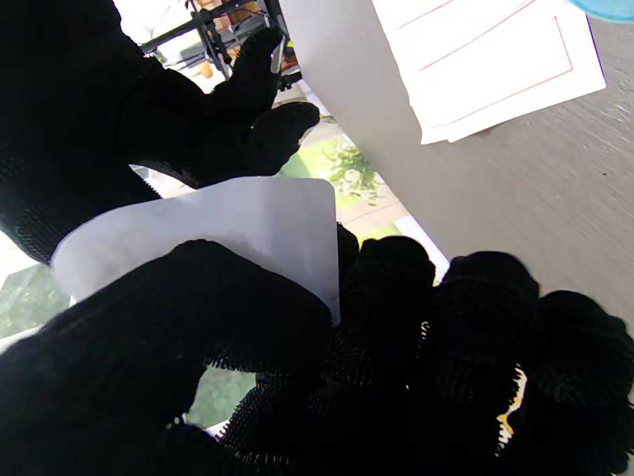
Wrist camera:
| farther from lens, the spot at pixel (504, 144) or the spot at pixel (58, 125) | spot at pixel (504, 144) |
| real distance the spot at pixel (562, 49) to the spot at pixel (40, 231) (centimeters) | 26.3 |
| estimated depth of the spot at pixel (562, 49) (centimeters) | 20.3 |
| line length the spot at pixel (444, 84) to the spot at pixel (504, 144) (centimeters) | 7.0 |
